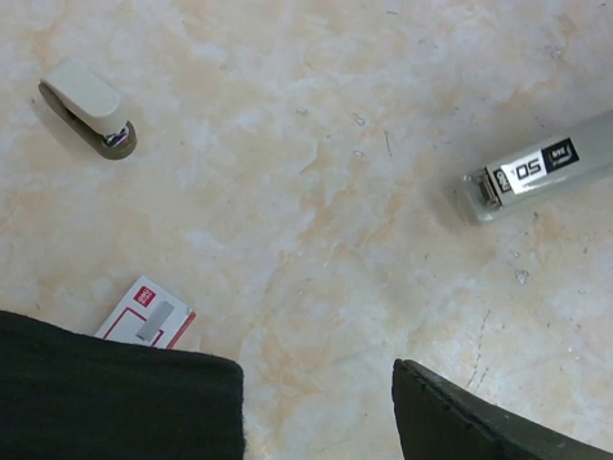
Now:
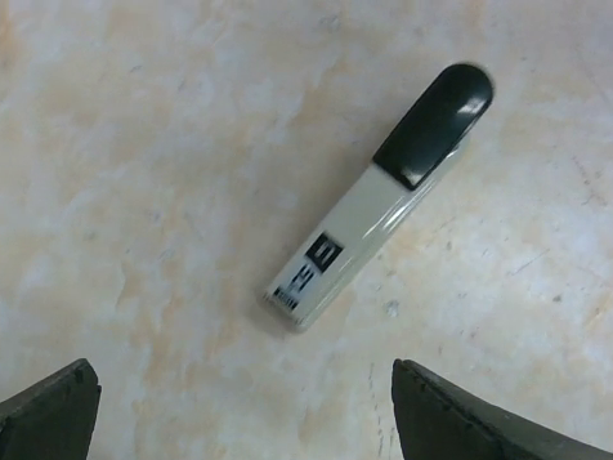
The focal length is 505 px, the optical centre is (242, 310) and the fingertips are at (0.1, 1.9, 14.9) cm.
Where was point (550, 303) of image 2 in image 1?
out of view
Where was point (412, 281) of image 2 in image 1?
[546, 263]
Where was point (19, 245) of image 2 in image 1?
[242, 92]
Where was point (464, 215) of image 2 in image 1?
[605, 234]
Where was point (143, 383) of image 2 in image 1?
[296, 239]
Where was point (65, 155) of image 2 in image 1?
[309, 45]
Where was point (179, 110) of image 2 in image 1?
[412, 56]
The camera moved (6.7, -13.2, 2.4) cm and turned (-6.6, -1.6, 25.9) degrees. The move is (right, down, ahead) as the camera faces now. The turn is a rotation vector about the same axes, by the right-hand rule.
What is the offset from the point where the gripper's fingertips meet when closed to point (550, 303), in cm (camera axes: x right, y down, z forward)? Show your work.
Match in image 1: out of view, so can't triangulate
Estimated depth ≈ 27.2 cm
Right of the camera ≈ 16.8 cm
Down from the camera ≈ -0.4 cm
From the fingertips = (right, down, depth) - fingertips = (16.8, -0.4, 27.2) - (0.1, 1.9, 14.9) = (16.7, -2.3, 12.3) cm
Is that point where the fingertips would close? no
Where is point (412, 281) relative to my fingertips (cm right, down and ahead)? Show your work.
Match in image 1: (546, 263)
Lens distortion: small
Without the rotation = (546, 263) rotated by (6.6, 1.6, -25.9) degrees = (508, 65)
Parallax in y = 65 - 281 = -216 px
Pixels from centre = 65 - 310 = -245 px
Depth = (focal length · move down - pixels from centre · move ahead) / parallax = (505 · (-13.2) - (-245) · 2.4) / (-216) = (-6666 - (-588)) / (-216) = -6078 / (-216) = 28.1 cm
Right of the camera = (x - centre x) · depth / focal length = (412 - 242) · 28.1 / 505 = 9.5 cm
Down from the camera = (y - centre y) · depth / focal length = (281 - 310) · 28.1 / 505 = -1.6 cm
From the fingertips = (right, down, depth) - fingertips = (9.5, -1.6, 28.1) - (0.1, 1.9, 14.9) = (9.4, -3.5, 13.2) cm
Is that point where the fingertips would close? no
